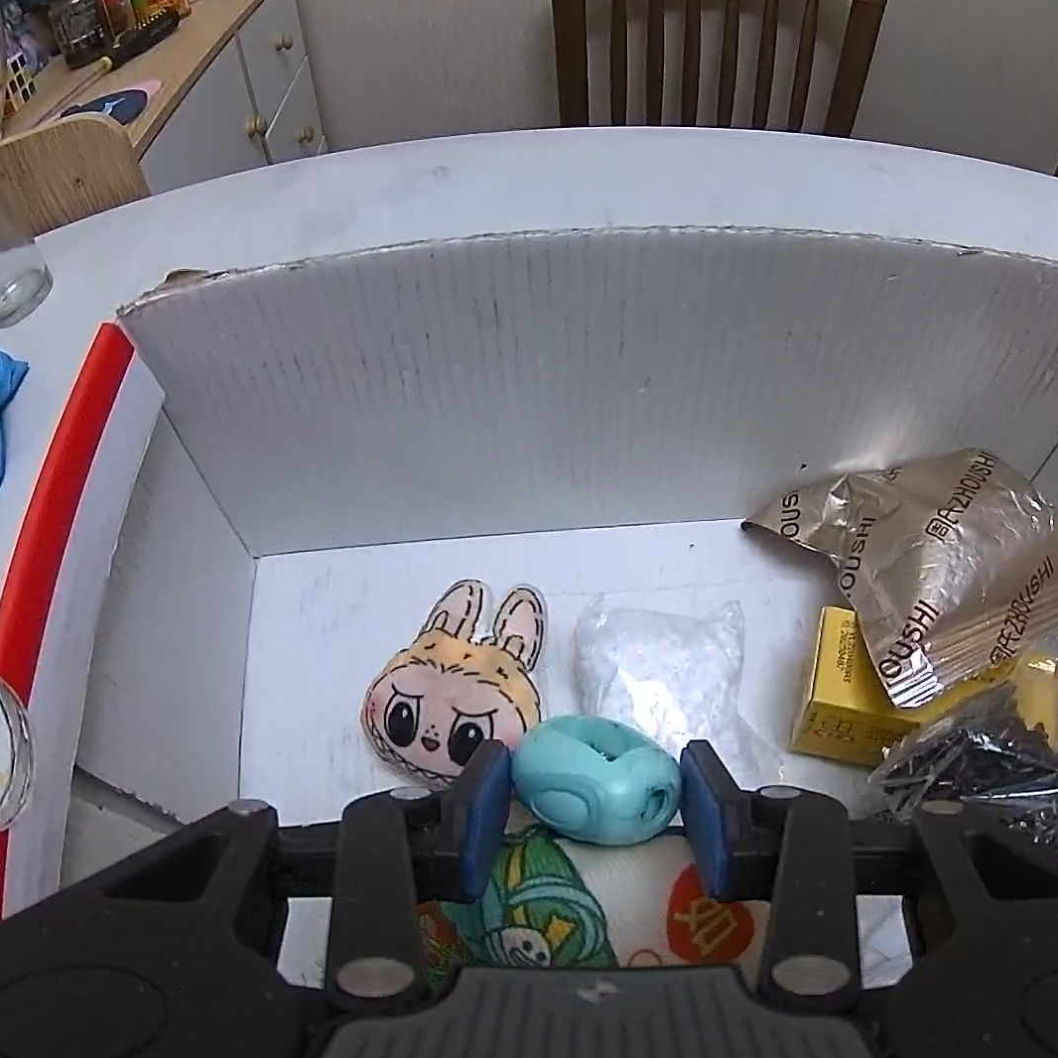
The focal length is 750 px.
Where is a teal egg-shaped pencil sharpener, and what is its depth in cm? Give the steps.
Position in the image: (598, 791)
Edge pixels: (583, 842), (608, 719)
Size in the image = sqrt((608 - 583)^2 + (842 - 719)^2) = 126 px
Real size: about 2.5 cm
Depth = focal length * real size / size in the image = 750 * 2.5 / 126 = 14.9 cm
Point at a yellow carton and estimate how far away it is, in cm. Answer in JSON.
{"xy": [852, 705], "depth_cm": 17.4}
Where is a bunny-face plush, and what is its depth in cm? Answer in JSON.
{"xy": [460, 695], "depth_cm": 18.0}
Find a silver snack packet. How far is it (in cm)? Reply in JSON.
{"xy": [931, 576], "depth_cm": 17.4}
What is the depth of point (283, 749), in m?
0.20
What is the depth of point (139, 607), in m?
0.15
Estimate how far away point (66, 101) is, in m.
0.42
